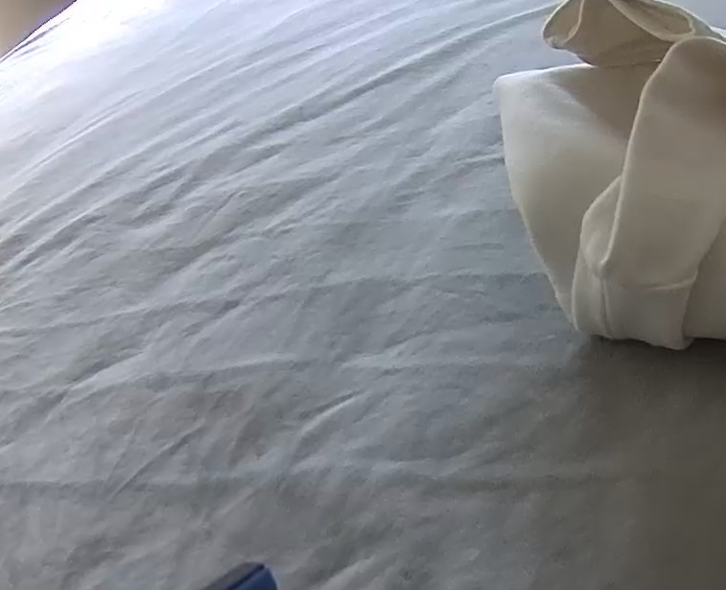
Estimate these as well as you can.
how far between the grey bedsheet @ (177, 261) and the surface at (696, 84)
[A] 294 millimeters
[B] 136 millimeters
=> [A]
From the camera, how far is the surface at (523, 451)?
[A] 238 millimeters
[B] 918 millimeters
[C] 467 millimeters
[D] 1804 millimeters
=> [A]
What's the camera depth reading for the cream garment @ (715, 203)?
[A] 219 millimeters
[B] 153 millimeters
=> [A]
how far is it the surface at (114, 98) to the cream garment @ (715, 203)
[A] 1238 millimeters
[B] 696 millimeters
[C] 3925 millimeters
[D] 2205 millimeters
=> [B]
